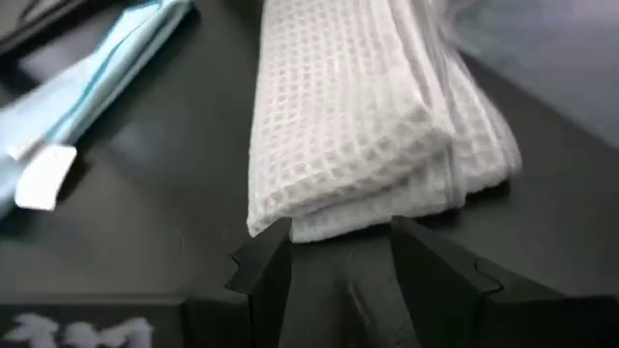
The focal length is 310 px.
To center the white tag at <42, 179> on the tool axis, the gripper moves 214mm to the left and 30mm down.
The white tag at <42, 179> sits 248mm from the gripper's fingertips.
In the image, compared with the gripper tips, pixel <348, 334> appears lower.
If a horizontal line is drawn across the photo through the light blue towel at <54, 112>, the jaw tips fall below it.
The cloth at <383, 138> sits 37mm from the gripper's fingertips.
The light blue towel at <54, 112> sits 319mm from the gripper's fingertips.
